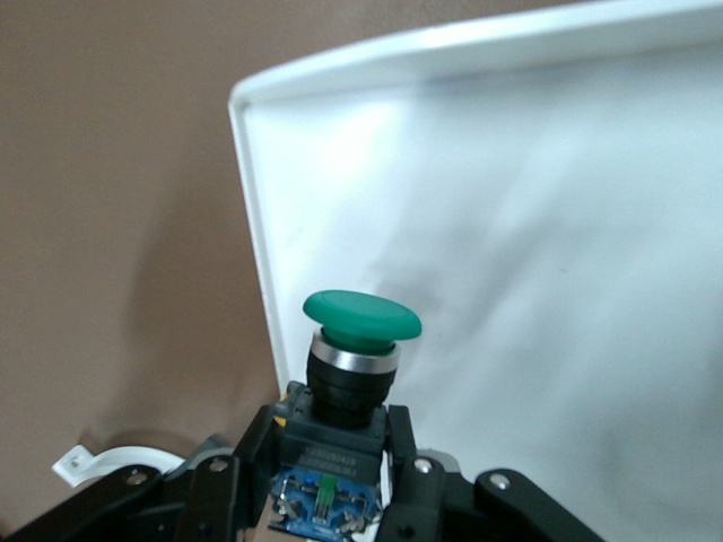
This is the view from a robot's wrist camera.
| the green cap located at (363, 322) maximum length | 4 cm |
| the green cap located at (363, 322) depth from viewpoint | 13 cm |
